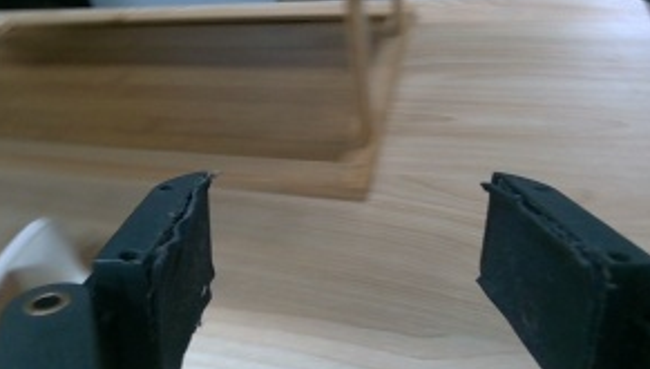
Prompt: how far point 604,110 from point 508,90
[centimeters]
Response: 5.8 centimeters

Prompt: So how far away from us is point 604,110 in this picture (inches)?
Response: Approximately 11.8 inches.

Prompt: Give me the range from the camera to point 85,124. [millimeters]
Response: It's roughly 364 millimeters from the lens.

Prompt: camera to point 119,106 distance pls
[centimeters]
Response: 37.4 centimeters or so.

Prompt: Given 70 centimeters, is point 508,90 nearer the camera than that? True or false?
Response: true

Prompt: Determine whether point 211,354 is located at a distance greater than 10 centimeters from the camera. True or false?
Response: true

